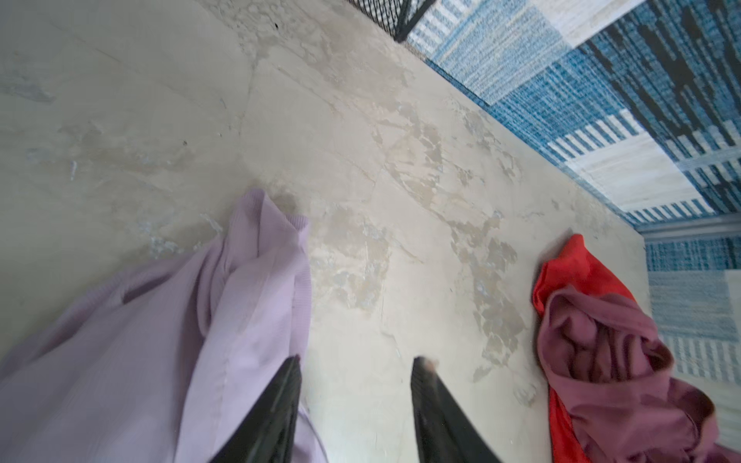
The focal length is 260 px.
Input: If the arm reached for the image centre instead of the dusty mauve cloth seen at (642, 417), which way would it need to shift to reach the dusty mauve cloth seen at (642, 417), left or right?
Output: right
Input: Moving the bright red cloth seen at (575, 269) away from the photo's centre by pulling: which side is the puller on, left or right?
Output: right
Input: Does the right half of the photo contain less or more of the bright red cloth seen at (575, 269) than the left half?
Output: more
